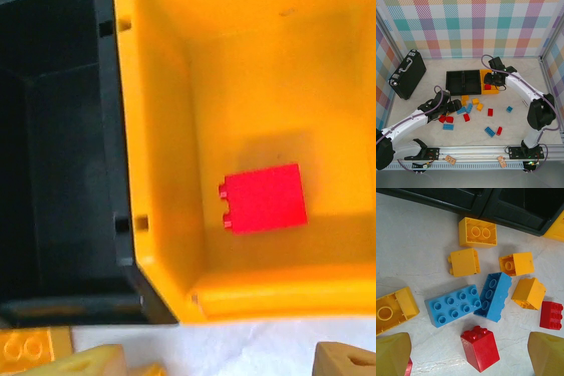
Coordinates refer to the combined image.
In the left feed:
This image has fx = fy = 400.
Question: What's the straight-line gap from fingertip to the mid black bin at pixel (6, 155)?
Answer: Roughly 220mm.

